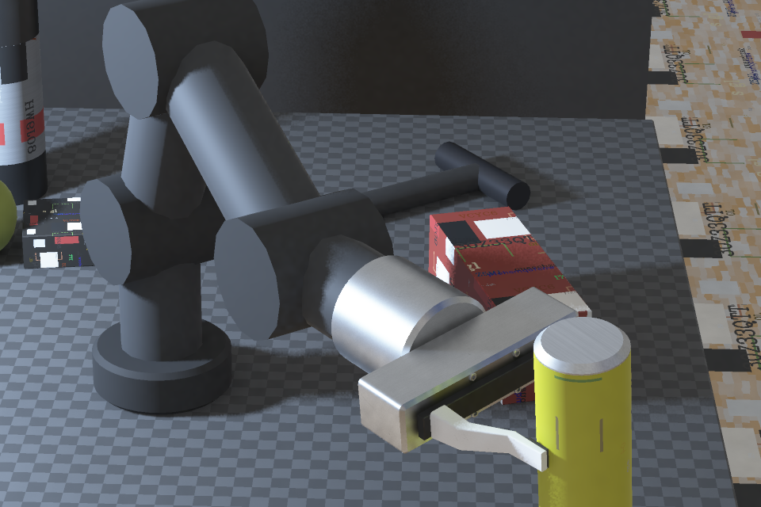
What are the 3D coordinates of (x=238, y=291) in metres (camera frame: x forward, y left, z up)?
(1.443, 0.090, -0.024)

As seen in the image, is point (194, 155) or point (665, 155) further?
point (665, 155)

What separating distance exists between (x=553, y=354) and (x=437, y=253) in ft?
1.986

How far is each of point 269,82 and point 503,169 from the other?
1.280ft

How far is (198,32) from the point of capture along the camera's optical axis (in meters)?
1.536

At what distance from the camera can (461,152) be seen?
6.810ft

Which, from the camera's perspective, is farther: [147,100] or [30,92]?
[30,92]

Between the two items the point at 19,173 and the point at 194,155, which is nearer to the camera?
the point at 194,155

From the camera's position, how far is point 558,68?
239.1 centimetres

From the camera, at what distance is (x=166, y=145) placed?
5.213 feet

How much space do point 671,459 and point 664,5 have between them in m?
3.305

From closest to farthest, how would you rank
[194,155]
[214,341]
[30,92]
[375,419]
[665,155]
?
[375,419] < [194,155] < [214,341] < [30,92] < [665,155]

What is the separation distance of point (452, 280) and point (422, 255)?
14.2cm

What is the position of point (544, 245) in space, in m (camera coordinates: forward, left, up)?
(1.960, -0.141, 0.006)

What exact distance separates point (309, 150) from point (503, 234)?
0.380m

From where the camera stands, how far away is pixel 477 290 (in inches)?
68.35

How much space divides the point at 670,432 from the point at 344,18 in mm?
833

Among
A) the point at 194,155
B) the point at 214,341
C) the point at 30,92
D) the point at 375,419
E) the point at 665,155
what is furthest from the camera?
the point at 665,155

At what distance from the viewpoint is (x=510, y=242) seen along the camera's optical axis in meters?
1.797

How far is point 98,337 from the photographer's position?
172.7cm

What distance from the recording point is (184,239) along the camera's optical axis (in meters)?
1.643

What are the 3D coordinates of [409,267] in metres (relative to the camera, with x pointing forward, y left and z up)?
(1.379, -0.017, -0.008)

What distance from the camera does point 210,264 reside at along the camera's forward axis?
1918 mm
